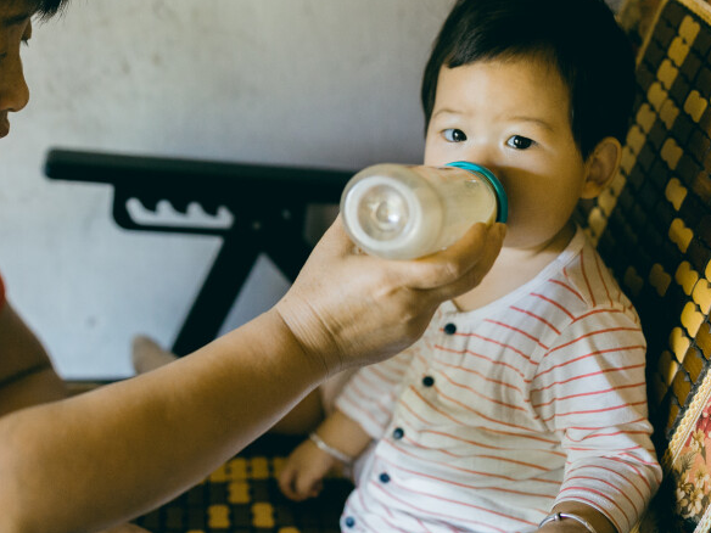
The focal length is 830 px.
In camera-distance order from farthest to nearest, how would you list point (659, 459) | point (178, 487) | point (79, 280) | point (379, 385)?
point (79, 280), point (379, 385), point (659, 459), point (178, 487)

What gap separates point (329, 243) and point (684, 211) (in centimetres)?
44

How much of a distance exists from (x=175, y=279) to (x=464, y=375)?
548 mm

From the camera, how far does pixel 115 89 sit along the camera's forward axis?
1.13 meters

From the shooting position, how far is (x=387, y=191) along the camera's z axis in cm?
60

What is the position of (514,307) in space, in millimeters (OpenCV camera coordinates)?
(170, 44, 927)

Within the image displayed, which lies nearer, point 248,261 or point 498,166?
point 498,166

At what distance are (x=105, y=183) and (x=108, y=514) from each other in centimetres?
57

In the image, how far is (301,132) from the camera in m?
1.22

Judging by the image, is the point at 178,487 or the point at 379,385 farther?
the point at 379,385

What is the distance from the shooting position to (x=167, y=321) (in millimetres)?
1347

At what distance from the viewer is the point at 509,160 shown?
34.2 inches

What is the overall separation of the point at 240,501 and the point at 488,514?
323 millimetres

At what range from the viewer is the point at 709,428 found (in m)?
0.81

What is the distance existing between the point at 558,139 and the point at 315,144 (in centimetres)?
45

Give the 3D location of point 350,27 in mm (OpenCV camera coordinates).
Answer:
(-8, -335, 1155)

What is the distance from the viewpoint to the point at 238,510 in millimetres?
1058

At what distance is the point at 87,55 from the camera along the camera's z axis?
1.10 m

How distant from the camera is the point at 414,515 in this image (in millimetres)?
962

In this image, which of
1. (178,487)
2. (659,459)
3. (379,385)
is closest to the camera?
(178,487)

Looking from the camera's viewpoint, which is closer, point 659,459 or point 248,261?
point 659,459

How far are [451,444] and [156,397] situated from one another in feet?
1.53

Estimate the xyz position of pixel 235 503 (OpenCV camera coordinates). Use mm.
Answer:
(-155, 303, 1068)
